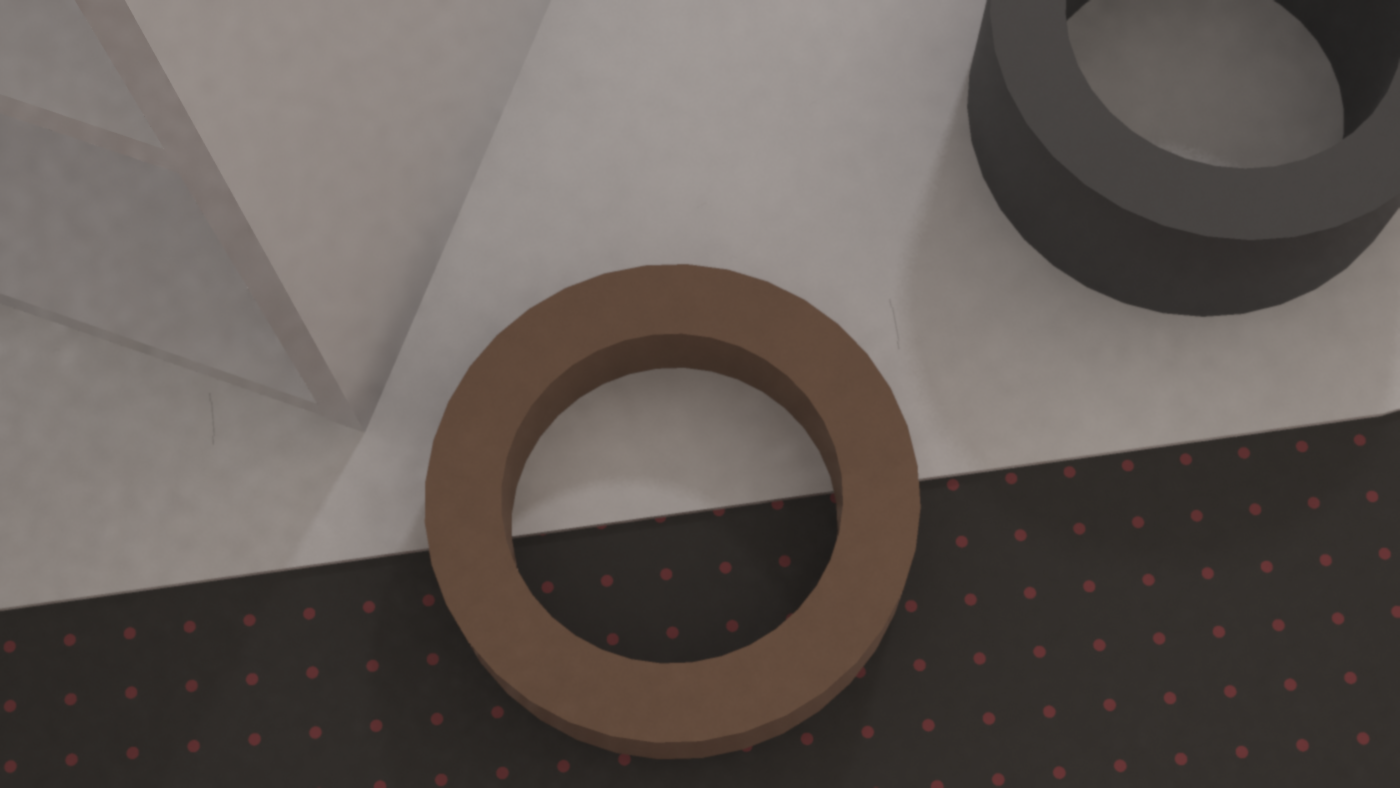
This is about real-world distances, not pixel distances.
<question>How far is point (1150, 207) to point (483, 420)? No need to be exact. Answer in a sentence.</question>
<answer>The distance of point (1150, 207) from point (483, 420) is about 155 millimeters.</answer>
<question>How far away does point (483, 420) sit from the point where this was shot? No need to be exact. Answer in a sentence.</question>
<answer>The estimated depth of point (483, 420) from the camera is 471 millimeters.</answer>
<question>distance camera point (1114, 467)
No need to be exact. Answer in a sentence.</question>
<answer>The estimated depth of point (1114, 467) from the camera is 493 millimeters.</answer>
<question>Report the point-to-point distance between point (673, 710) and point (457, 146). No need to be exact. Answer in a sentence.</question>
<answer>As the crow flies, point (673, 710) to point (457, 146) is 142 millimeters.</answer>
